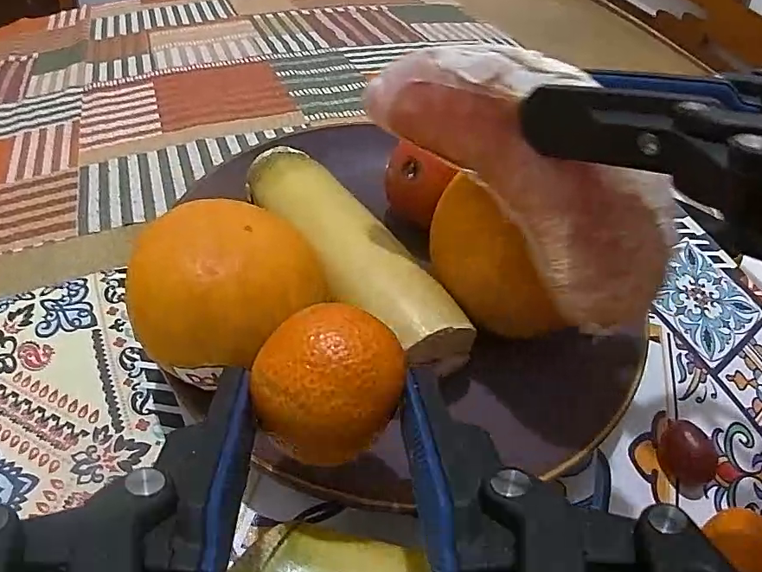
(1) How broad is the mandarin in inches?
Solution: Roughly 1.2 inches.
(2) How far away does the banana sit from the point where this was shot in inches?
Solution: Roughly 6.9 inches.
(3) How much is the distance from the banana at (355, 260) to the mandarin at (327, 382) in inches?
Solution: Roughly 3.0 inches.
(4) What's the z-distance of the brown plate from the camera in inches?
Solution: Roughly 6.4 inches.
